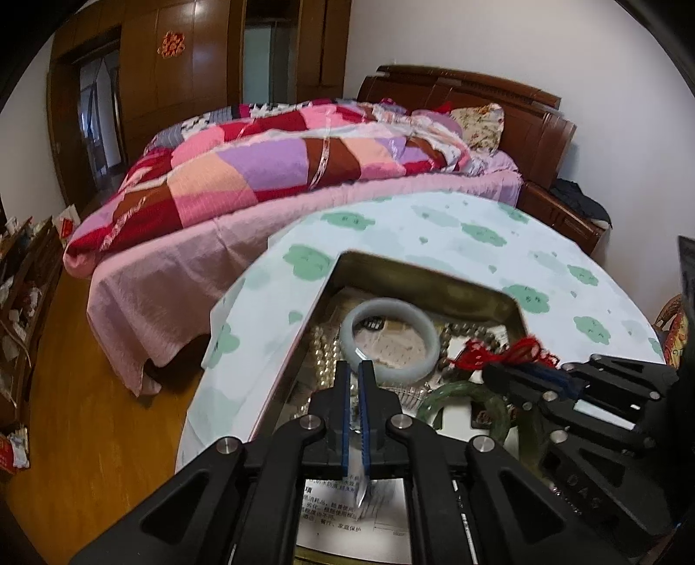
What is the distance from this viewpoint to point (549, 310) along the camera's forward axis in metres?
0.243

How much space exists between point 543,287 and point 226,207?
26.92 inches

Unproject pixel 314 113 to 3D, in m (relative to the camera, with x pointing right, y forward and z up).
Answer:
(-0.153, 0.924, 0.785)

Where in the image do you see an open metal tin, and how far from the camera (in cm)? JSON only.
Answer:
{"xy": [435, 278], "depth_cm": 20.1}

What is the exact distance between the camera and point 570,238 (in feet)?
3.331

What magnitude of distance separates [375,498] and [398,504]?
1.3 cm

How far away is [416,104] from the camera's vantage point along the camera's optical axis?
166.2cm

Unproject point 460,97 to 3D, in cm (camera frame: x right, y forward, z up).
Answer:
(77.0, 135.5, 141.4)

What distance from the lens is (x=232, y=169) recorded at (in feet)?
1.958

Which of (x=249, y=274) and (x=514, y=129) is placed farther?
(x=514, y=129)

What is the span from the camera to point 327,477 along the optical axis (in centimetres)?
6.7

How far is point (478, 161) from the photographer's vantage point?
105.5 cm

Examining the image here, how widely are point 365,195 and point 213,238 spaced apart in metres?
0.462

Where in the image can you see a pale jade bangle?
(391,335)

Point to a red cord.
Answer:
[508,352]

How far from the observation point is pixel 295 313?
0.208 meters

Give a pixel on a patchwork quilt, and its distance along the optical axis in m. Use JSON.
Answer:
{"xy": [282, 165], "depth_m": 0.658}

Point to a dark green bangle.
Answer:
(465, 391)

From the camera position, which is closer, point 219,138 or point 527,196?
point 219,138

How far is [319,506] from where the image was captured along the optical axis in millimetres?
107

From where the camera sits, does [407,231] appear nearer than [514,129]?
Yes
